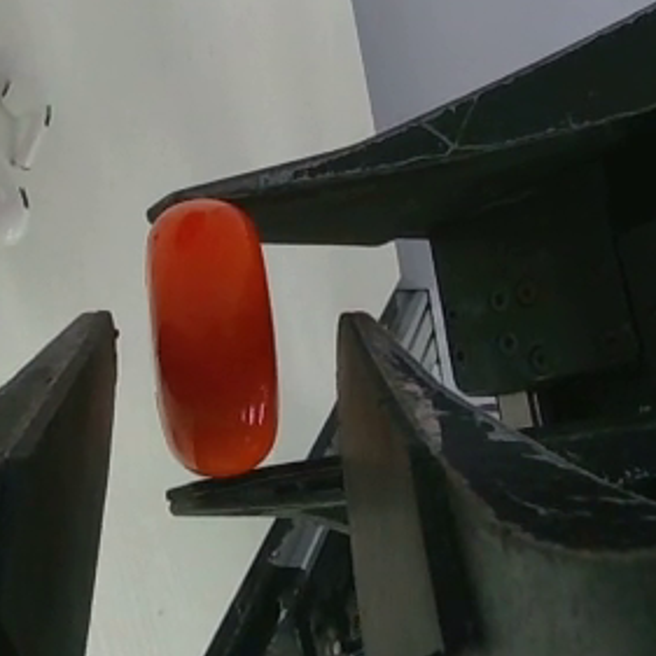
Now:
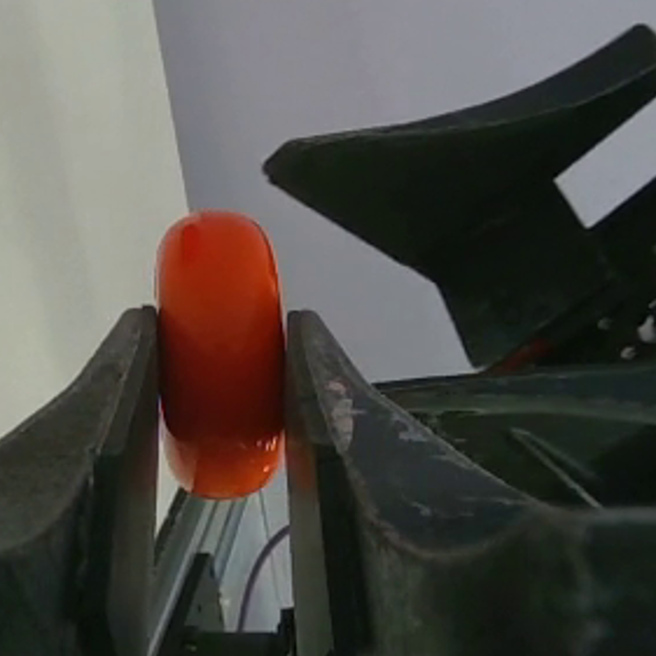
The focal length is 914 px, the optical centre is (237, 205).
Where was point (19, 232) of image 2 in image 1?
[189, 96]
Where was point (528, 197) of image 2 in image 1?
moved
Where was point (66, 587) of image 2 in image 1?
on the gripper
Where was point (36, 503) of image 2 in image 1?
on the gripper
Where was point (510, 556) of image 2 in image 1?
on the gripper
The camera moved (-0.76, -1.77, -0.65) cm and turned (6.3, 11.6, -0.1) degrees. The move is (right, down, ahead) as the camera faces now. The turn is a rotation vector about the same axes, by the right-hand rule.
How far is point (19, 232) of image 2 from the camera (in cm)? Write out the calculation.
Match in image 1: (189, 96)
Lens distortion: small
Corrected for the turn = (189, 96) rotated by (-6.3, -11.6, 0.1) degrees = (0, 195)
Disparity in y = 195 - 232 = -37 px
Pixels from centre = 195 - 205 = -10 px
Depth = (focal length · move down - pixels from centre · move ahead) / disparity = (914 · (-1.77) - (-10) · (-0.65)) / (-37) = (-1617.78 - 6.5) / (-37) = -1624.28 / (-37) = 43.9 cm
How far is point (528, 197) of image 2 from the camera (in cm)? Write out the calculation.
Match in image 1: it moved, so can't triangulate
Estimated depth ≈ 27.5 cm
